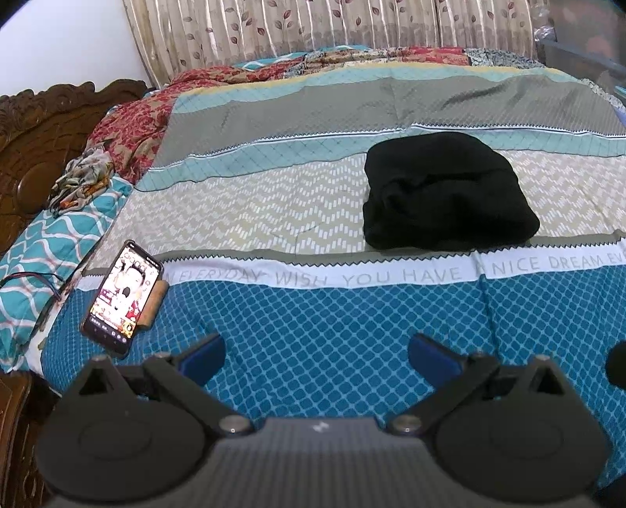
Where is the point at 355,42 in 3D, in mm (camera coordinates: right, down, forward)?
(150, -998, 990)

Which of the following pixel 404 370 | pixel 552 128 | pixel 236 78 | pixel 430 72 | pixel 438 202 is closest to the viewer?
pixel 404 370

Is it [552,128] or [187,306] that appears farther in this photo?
[552,128]

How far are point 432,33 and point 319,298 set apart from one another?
1302 mm

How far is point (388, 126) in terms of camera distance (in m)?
0.542

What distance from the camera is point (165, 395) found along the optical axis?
0.074 metres

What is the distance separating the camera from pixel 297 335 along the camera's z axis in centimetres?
28.5

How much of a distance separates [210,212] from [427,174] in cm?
37.0

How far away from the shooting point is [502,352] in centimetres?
20.9

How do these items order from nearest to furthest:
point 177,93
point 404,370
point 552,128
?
point 404,370 < point 552,128 < point 177,93

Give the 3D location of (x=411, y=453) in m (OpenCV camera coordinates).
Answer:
(0.019, 0.038, 0.050)

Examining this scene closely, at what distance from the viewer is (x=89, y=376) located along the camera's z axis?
2.65 inches

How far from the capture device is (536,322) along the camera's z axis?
217 millimetres

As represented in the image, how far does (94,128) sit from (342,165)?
96.1cm

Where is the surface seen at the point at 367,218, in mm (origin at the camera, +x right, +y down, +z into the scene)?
(55, -61, 340)

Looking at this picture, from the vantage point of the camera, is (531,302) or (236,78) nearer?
(531,302)

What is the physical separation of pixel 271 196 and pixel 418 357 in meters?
0.416

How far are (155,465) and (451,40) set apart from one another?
1.479m

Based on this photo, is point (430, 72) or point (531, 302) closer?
point (531, 302)

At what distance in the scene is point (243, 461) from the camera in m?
0.048

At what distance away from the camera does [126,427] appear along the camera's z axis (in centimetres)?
5.0

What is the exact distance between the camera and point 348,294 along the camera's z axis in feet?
0.986

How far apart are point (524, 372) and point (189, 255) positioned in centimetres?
40.4
